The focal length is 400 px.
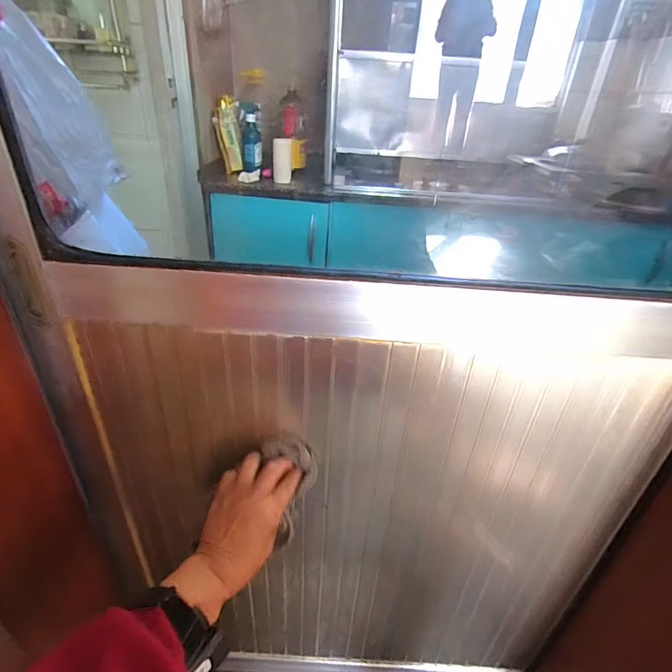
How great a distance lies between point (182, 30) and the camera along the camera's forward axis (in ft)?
3.69

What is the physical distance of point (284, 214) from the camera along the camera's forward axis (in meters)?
1.36

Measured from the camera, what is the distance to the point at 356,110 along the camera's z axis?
5.284ft

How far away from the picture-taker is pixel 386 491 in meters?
0.53

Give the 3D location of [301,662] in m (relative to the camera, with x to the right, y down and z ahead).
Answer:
(-0.066, 0.617, 0.764)

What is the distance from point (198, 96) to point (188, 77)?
6.0 centimetres

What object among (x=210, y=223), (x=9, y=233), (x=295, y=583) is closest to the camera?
(x=9, y=233)

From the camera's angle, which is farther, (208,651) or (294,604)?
(294,604)

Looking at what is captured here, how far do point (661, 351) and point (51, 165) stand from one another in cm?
69.4

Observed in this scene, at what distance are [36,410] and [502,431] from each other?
512mm

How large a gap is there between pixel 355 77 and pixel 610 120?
40.57 inches

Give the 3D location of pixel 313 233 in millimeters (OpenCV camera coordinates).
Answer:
(-76, -350, 1383)

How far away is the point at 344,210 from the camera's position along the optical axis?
1.37 m

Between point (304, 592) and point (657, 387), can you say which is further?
point (304, 592)

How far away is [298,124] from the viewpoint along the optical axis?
4.701 ft

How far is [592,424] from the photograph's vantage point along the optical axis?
47.1 centimetres

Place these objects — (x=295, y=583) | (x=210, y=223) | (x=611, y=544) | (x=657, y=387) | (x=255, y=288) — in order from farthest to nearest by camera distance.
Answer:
(x=210, y=223)
(x=255, y=288)
(x=295, y=583)
(x=611, y=544)
(x=657, y=387)

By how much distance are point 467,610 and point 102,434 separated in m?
0.64

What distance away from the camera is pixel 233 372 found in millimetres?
443

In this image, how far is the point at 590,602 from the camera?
60.2cm

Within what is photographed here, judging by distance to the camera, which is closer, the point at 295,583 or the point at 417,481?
the point at 417,481

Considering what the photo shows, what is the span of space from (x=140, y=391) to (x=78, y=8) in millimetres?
1840

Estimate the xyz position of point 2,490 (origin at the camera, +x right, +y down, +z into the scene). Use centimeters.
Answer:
(-31.5, 14.6, 38.2)
